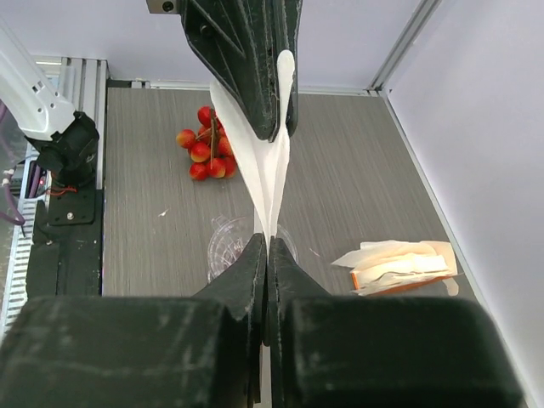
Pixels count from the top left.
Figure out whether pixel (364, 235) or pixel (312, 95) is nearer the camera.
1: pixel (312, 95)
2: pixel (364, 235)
2: pixel (364, 235)

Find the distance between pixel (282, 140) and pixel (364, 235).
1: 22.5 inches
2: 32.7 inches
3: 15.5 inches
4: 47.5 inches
1: 22.5 inches

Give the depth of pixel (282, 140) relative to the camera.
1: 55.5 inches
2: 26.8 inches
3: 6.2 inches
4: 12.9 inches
3: 6.2 inches

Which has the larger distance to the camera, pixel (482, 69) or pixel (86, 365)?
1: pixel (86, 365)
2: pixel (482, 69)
2: pixel (482, 69)

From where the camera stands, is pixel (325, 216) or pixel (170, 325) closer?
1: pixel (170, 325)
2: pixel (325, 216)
1: pixel (170, 325)

